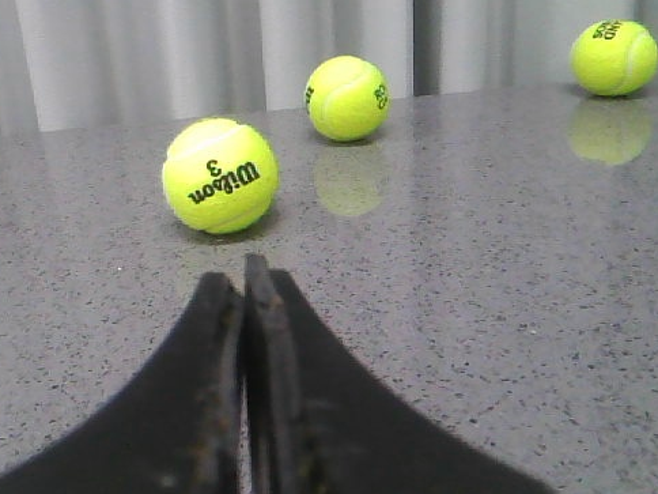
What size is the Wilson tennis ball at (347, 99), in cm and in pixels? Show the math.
True size ≈ 6.7 cm
Opposite edges: (347, 56), (347, 140)
Apparent size = 140 - 56 = 84 px
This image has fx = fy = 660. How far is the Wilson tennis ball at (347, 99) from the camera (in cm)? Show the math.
Depth = focal length × true size / apparent size = 660 × 6.7 / 84 = 52.6 cm
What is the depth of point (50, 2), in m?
0.630
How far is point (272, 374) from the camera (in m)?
0.088
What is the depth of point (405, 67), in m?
0.660
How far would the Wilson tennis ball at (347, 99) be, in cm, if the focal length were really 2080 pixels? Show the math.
Depth = focal length × true size / apparent size = 2080 × 6.7 / 84 = 165.9 cm
